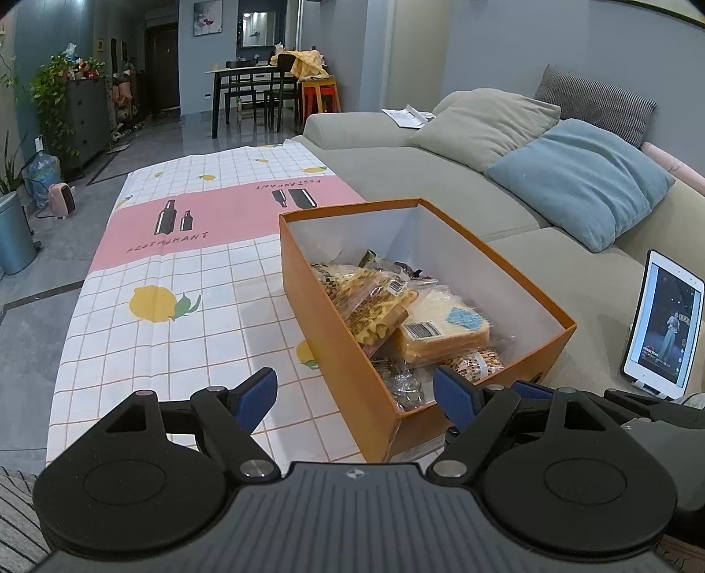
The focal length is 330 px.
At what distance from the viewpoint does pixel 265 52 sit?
3956mm

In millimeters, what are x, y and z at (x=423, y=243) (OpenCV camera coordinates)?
(103, -79, 481)

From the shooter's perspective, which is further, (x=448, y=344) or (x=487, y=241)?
(x=487, y=241)

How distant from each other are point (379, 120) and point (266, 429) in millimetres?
1300

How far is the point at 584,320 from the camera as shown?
0.440 m

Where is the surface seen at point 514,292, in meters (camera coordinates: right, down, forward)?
(0.183, -0.004, 0.344)

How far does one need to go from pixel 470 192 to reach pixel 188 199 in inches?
28.11

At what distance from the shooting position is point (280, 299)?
0.437 m

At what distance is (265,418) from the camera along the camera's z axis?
30.1 centimetres

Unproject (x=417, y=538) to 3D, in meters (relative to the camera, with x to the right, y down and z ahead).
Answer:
(0.010, 0.039, 0.042)

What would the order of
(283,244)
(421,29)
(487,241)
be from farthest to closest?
(421,29)
(487,241)
(283,244)

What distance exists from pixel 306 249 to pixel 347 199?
32.7 cm

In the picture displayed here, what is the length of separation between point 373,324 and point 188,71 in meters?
5.252

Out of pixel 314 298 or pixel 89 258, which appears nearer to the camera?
pixel 314 298

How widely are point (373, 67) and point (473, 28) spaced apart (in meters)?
1.237

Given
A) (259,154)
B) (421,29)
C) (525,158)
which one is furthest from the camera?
(421,29)

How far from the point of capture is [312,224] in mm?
416

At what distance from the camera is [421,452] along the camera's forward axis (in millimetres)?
266

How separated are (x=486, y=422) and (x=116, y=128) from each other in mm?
4874

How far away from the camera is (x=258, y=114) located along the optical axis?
12.980 feet

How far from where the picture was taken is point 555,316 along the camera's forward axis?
0.295m

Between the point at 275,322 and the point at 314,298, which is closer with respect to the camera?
the point at 314,298

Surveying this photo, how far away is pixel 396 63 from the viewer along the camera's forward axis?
7.521 ft
